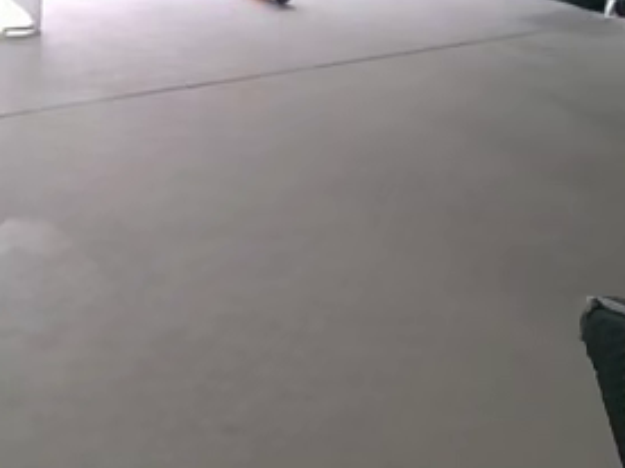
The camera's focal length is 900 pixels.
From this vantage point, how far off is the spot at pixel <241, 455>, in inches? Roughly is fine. Somewhere near 8 in.
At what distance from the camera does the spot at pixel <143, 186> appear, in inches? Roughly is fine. Around 12 in.
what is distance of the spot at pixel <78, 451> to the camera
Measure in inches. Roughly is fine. Roughly 7 in.
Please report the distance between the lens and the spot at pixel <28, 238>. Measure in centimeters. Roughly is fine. Depth: 27 cm.
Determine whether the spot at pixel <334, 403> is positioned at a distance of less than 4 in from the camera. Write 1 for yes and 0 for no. 0
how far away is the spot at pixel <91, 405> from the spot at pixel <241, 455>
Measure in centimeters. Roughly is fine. Just about 4 cm.
